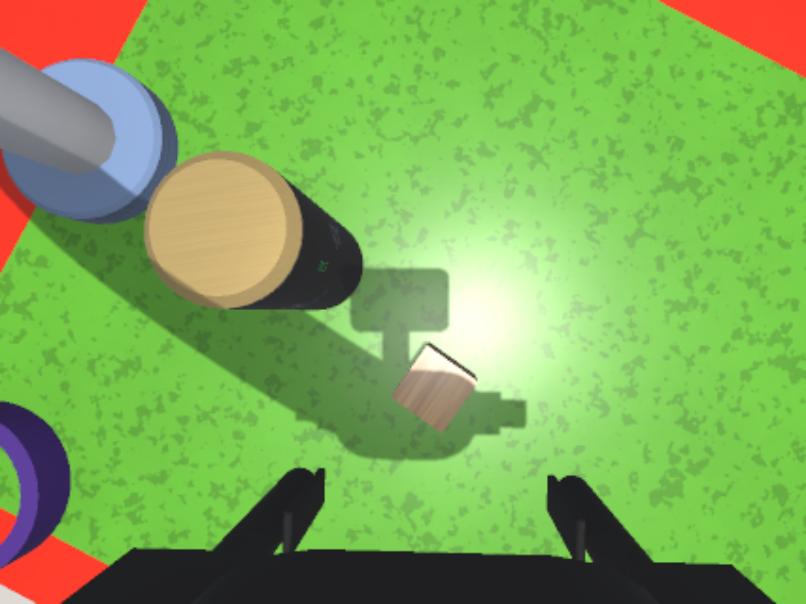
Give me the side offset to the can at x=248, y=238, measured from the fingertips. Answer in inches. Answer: 2.4 in to the left, more or less.
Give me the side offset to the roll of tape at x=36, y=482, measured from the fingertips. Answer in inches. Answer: 8.5 in to the left, more or less.
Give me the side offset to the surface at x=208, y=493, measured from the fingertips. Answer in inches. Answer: 5.3 in to the left, more or less.
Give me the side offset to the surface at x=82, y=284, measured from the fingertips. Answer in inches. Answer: 8.3 in to the left, more or less.
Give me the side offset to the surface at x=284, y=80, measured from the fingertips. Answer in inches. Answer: 3.6 in to the left, more or less.
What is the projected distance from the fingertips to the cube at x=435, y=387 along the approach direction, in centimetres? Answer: Close to 10.5 cm.
